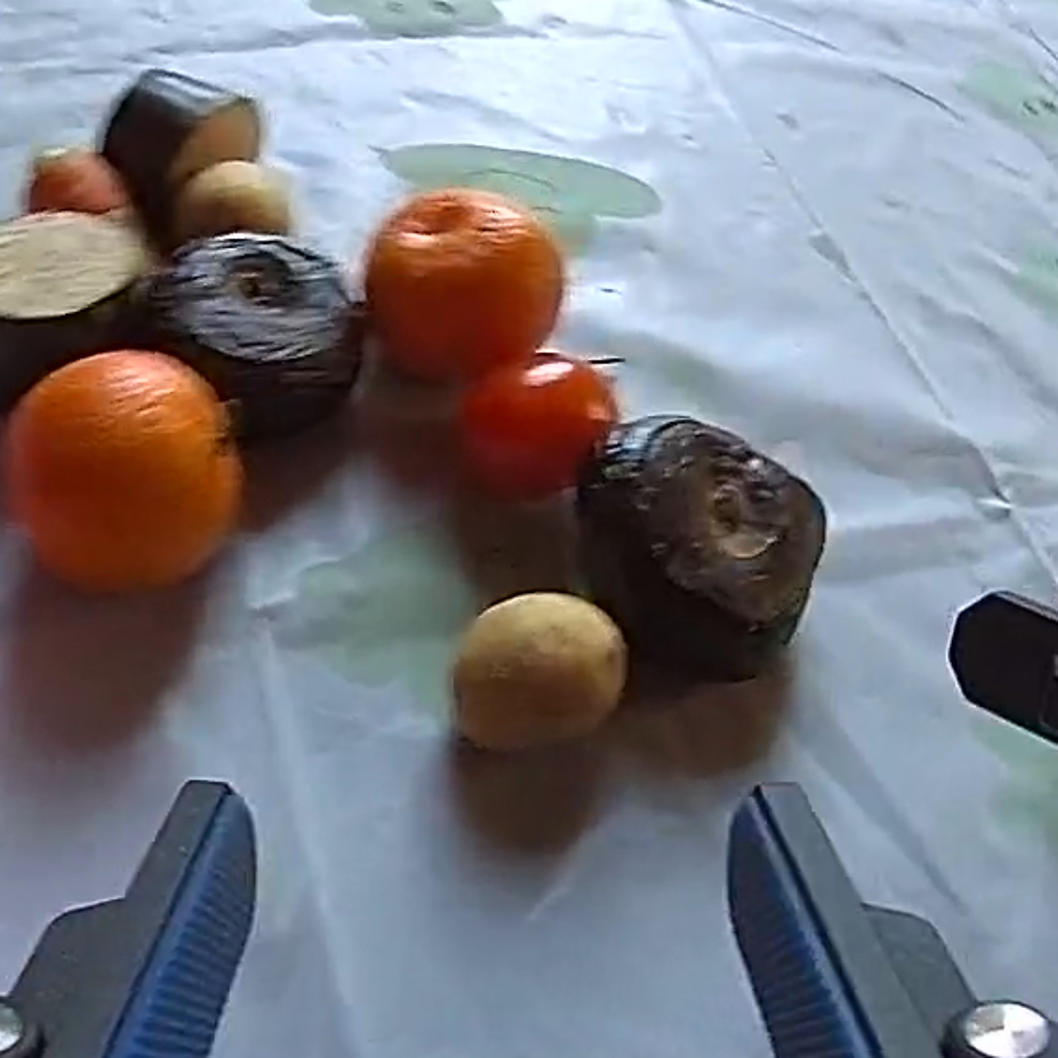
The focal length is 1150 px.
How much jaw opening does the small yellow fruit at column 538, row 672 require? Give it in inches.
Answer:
1.1
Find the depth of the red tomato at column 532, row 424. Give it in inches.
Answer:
8.0
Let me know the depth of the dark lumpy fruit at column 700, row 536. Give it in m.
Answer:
0.189
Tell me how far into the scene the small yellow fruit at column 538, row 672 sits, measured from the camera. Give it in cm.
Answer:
17.1
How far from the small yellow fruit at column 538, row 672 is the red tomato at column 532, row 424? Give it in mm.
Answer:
51
